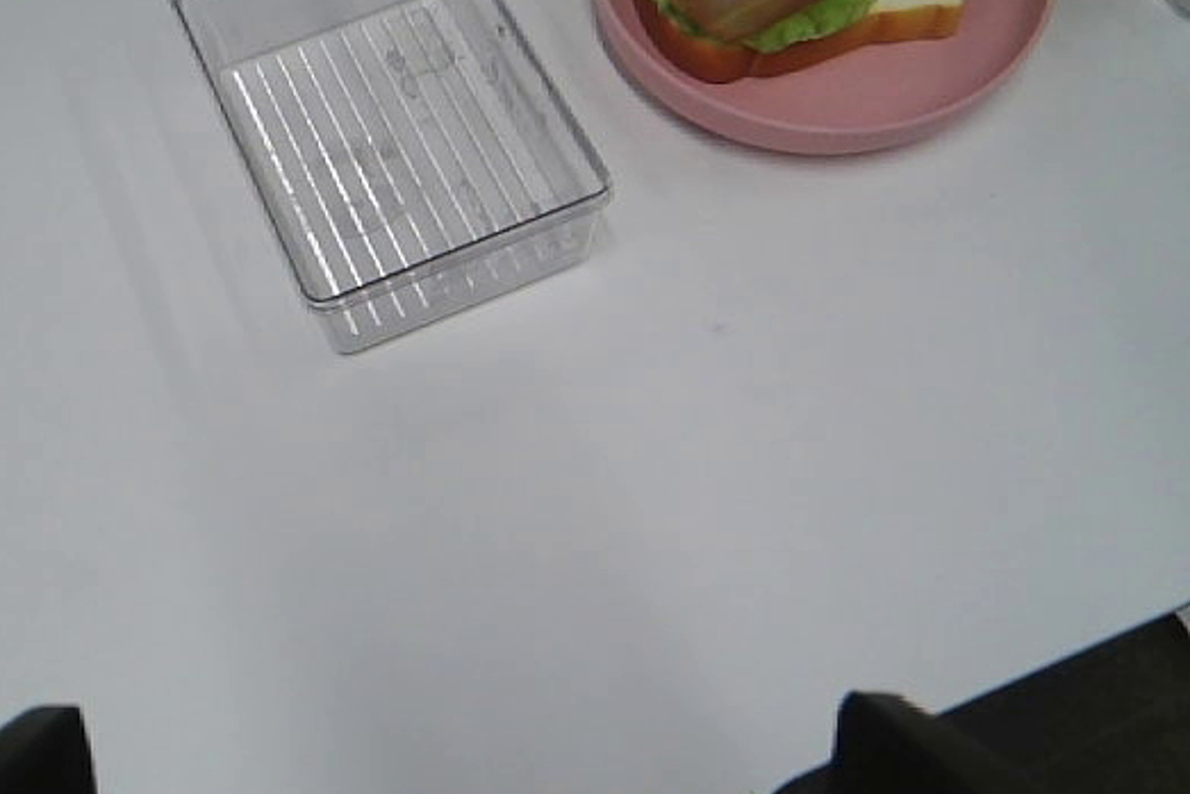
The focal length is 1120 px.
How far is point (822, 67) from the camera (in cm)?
52.1
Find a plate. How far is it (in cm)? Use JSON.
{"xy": [879, 98], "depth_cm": 51.2}
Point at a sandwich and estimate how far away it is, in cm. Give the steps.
Position in the image: (726, 32)
Endpoints: (649, 35), (952, 35)
Size in pixels = 952 - 649 = 303 px
Real size ~ 13.9 cm
Depth = focal length * real size / size in pixels = 1120 * 13.9 / 303 = 51.4 cm
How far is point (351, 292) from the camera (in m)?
0.432
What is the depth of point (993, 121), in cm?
50.9
